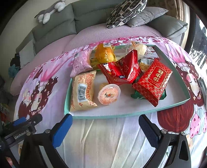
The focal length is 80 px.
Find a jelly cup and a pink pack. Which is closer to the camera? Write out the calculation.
Jelly cup: pixel (109, 93), depth ≈ 15.2 cm
Pink pack: pixel (81, 62), depth ≈ 18.4 cm
Compare the depths: 15.2 < 18.4
Answer: jelly cup
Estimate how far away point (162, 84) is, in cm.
12.8
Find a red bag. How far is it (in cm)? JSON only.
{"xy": [123, 69], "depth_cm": 13.9}
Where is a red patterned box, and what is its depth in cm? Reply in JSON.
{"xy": [152, 80], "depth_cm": 13.6}
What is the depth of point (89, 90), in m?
0.17
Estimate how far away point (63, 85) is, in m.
0.24
